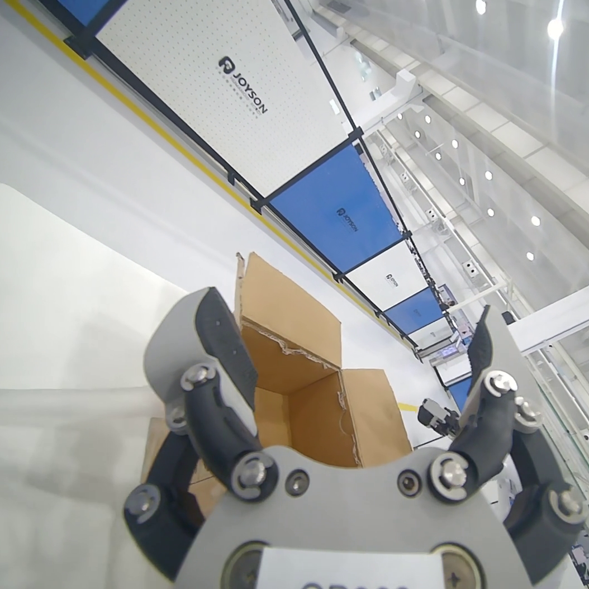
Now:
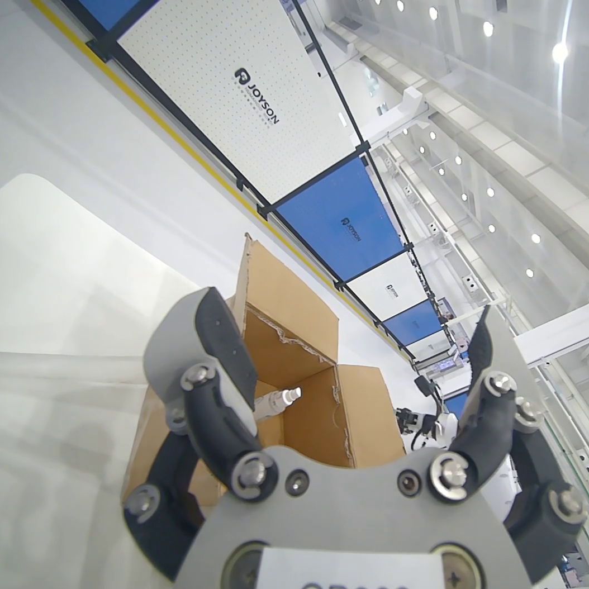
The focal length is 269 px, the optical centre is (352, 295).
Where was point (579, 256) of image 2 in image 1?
[580, 237]
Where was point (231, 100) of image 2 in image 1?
[217, 91]
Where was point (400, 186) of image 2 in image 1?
[397, 173]
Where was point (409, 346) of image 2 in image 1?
[411, 335]
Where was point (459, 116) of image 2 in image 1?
[454, 98]
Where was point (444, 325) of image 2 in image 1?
[445, 312]
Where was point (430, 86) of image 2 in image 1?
[423, 69]
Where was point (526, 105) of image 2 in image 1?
[522, 84]
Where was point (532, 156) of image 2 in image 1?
[530, 137]
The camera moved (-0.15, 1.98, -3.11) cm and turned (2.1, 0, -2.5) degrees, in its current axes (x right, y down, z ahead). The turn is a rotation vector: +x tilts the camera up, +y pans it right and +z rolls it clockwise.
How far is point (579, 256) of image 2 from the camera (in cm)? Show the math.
Same point in image 1: (580, 237)
Lens distortion: too large to triangulate
Depth ~ 514.3 cm
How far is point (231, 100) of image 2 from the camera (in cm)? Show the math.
Same point in image 1: (217, 91)
Lens distortion: too large to triangulate
Depth ~ 178.3 cm
